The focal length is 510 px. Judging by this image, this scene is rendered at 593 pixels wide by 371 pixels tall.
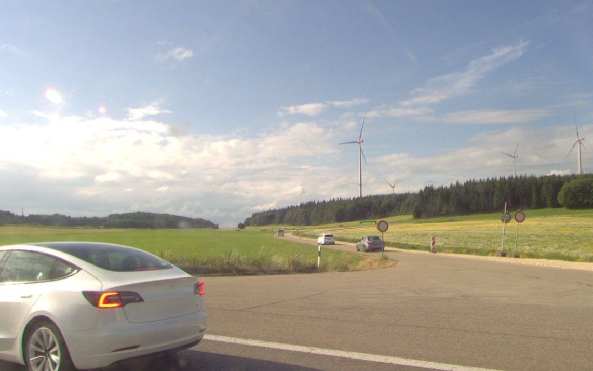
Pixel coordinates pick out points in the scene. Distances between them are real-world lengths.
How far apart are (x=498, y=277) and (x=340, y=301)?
9229mm

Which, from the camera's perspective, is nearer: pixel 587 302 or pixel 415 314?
pixel 415 314

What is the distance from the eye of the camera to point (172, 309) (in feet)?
18.0

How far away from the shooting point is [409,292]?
13632 millimetres

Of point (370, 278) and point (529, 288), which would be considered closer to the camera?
point (529, 288)

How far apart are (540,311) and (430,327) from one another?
3335 millimetres

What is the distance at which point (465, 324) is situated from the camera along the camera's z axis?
8575 mm

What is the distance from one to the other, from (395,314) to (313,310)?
5.68ft

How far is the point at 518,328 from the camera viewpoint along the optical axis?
8159mm

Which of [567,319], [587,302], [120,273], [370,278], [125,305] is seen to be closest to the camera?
[125,305]

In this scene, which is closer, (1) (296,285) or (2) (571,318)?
(2) (571,318)

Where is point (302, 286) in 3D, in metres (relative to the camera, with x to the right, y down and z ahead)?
(0.19, 3.01, 15.62)

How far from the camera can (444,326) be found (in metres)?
8.44

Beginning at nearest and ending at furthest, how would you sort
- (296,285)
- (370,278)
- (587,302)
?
(587,302) → (296,285) → (370,278)

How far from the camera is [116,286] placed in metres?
5.10

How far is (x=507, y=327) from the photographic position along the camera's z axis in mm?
8313

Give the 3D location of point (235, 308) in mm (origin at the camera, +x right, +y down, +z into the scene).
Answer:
(-1278, 2490, 10527)

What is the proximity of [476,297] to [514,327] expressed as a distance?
14.4ft

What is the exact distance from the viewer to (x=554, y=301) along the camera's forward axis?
38.6 feet

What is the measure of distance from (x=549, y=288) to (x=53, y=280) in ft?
45.0

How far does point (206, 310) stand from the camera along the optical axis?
19.5ft

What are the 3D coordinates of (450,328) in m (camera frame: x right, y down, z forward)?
(2.55, 2.26, 8.22)

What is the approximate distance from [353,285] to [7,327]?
11.5 m
